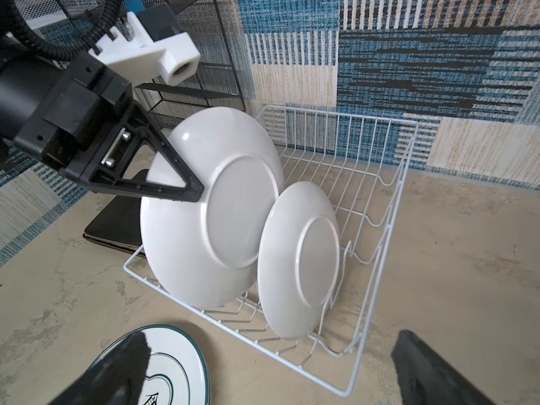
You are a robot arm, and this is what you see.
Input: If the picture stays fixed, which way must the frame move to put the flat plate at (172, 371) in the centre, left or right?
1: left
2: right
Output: 1
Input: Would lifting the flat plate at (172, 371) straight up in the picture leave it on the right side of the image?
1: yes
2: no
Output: 2
